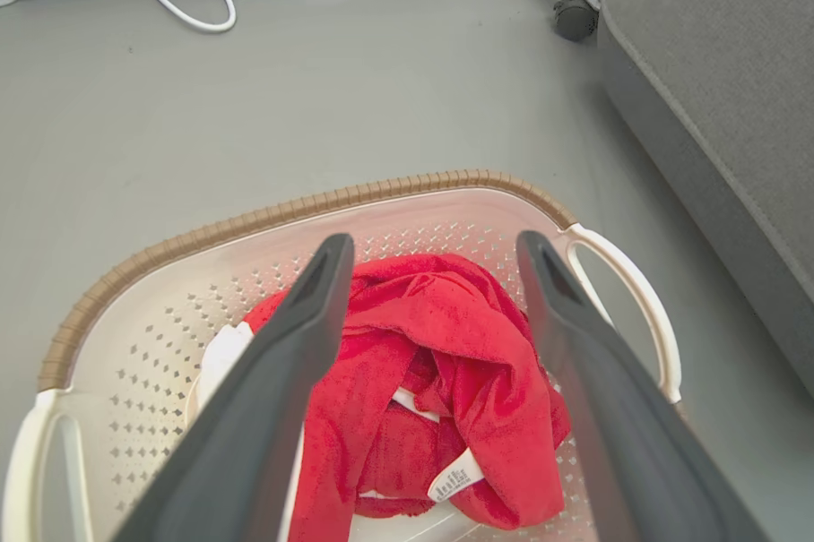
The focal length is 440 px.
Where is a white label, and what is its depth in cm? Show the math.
Location: (459, 475)
Edges: (428, 489), (477, 463)
Size in pixels = sqrt((477 - 428)^2 + (489 - 463)^2) = 55 px
Physical size ≈ 2.9 cm
Distance from the camera = focal length * physical size / size in pixels = 440 * 2.9 / 55 = 23.2 cm
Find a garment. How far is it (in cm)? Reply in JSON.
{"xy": [435, 333], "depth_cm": 24.4}
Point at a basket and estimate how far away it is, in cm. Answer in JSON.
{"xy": [184, 288], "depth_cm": 24.2}
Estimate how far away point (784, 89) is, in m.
0.33
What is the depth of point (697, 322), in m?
0.45
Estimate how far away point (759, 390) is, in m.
0.43
